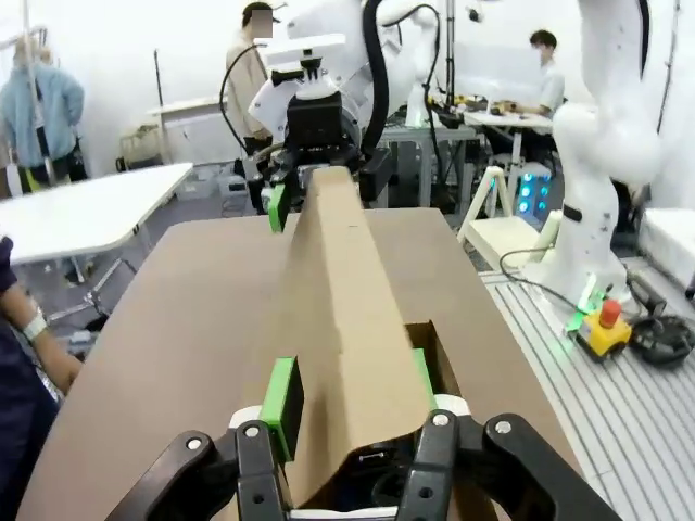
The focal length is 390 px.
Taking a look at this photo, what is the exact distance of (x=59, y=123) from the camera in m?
1.671

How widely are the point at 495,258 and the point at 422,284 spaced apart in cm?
51.9

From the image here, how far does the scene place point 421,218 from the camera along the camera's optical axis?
794mm

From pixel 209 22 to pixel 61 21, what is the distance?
1.534m

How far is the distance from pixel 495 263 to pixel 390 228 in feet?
1.367

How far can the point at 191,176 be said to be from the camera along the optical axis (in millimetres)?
3354

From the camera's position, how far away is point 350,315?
6.35 inches

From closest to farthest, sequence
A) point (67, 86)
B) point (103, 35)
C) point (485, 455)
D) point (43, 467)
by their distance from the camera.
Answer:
point (485, 455) < point (43, 467) < point (67, 86) < point (103, 35)

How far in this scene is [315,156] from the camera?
1.200ft

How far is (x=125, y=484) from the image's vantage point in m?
0.309

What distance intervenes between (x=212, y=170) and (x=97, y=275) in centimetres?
168.8

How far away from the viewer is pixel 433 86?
2.690 m

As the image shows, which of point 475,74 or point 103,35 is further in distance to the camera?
point 103,35

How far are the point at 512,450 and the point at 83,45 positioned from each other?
165.52 inches

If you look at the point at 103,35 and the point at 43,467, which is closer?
the point at 43,467

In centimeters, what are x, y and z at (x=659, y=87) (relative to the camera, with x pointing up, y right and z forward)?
(120.2, 208.0, 185.0)

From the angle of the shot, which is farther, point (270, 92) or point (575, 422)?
point (575, 422)

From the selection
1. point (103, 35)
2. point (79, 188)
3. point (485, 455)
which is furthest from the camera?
point (103, 35)

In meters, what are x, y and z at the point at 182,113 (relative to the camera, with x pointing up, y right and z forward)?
(1.369, -1.485, 3.136)

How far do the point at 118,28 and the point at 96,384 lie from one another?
12.252 feet

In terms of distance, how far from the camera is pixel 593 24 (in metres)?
0.466

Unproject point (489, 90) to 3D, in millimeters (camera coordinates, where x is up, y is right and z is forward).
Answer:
(1111, 884, 2219)

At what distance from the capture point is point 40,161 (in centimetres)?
159.3
